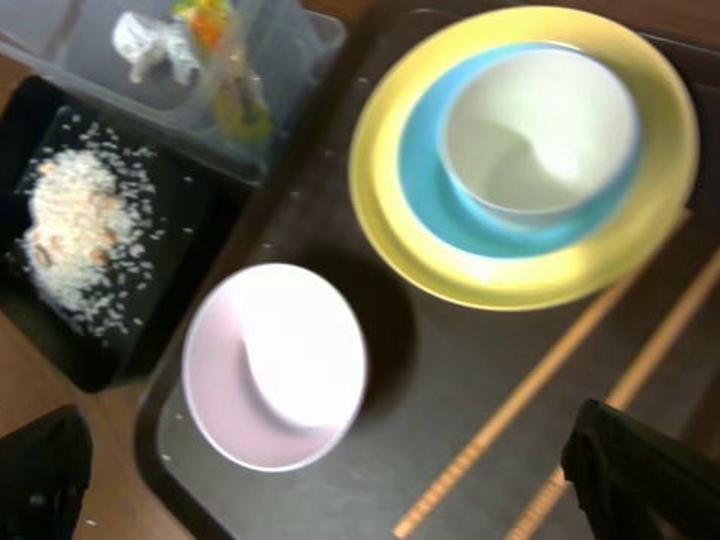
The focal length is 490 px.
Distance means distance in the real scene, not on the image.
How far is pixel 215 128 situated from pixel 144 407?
20.8cm

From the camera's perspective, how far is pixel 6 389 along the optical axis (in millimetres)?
415

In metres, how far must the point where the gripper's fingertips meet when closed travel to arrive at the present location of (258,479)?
0.257

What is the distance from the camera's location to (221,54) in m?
0.269

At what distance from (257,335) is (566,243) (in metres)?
0.201

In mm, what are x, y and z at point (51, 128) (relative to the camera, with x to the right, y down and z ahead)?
(-301, -139, 449)

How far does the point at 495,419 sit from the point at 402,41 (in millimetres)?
258

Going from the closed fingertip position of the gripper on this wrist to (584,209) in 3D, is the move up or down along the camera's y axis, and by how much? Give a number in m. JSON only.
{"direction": "up", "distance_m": 0.060}

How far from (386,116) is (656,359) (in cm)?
20.9

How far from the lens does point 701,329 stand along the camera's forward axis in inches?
10.19

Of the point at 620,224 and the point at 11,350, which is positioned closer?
the point at 620,224

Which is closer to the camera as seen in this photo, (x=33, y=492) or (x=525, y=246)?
(x=33, y=492)

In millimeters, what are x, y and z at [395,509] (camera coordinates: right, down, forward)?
(20, 142, 290)

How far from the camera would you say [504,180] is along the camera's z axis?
0.990 feet

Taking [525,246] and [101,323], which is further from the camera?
[101,323]

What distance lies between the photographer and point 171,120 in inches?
10.59

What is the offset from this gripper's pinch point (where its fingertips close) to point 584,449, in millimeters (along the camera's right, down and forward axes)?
(50, -1, 0)

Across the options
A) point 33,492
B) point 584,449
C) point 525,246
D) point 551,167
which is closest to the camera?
point 33,492

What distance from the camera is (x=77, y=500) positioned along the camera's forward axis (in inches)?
3.44

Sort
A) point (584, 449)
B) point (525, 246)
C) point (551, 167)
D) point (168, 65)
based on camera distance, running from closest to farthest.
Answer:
point (584, 449)
point (525, 246)
point (551, 167)
point (168, 65)

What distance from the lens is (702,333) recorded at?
0.258 metres

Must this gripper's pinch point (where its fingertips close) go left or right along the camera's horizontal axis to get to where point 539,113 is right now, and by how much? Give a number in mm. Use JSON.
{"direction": "right", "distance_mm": 90}

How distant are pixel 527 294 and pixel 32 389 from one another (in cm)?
41.2

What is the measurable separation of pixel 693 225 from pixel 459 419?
0.162m

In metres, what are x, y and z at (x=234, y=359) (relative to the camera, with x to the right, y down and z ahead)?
(-0.086, 0.061, 0.327)

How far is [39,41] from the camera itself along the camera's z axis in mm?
447

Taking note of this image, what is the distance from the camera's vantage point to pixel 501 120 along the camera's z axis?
23.3cm
